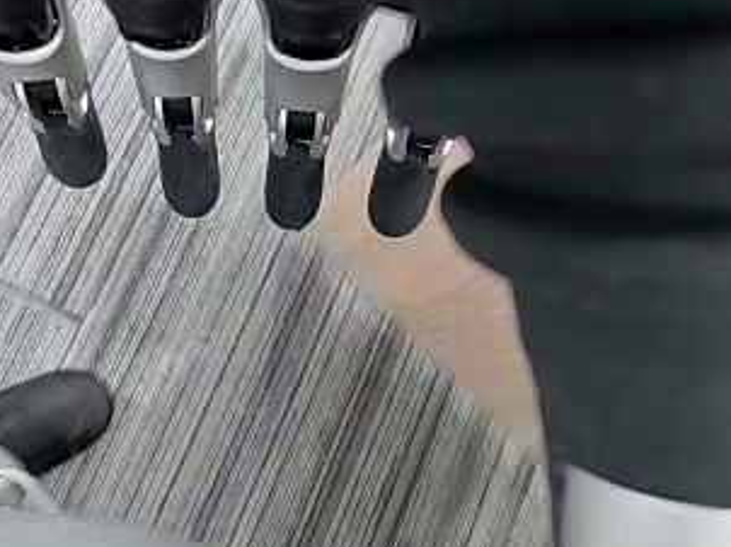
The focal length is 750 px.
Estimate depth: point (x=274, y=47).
Estimated at 0.147 m.
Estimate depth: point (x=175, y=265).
Estimated at 0.590 m.
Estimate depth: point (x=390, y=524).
Estimated at 0.605 m.
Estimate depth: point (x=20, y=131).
Estimated at 0.568 m.
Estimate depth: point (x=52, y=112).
Estimated at 0.155 m.
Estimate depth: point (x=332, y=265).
Estimated at 0.641 m.
